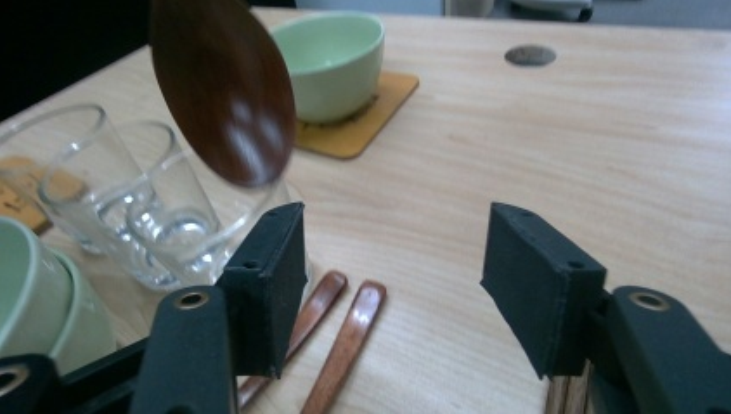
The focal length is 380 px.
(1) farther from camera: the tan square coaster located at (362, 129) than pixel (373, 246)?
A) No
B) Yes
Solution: B
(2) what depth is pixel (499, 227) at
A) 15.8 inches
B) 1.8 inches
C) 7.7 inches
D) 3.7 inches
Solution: D
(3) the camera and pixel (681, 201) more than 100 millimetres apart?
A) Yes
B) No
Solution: A
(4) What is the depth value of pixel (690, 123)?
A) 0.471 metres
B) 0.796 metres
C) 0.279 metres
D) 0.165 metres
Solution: C
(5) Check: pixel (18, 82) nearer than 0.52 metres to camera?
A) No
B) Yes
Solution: A
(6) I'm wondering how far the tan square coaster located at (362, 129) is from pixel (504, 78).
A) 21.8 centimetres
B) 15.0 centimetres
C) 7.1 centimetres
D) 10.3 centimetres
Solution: B
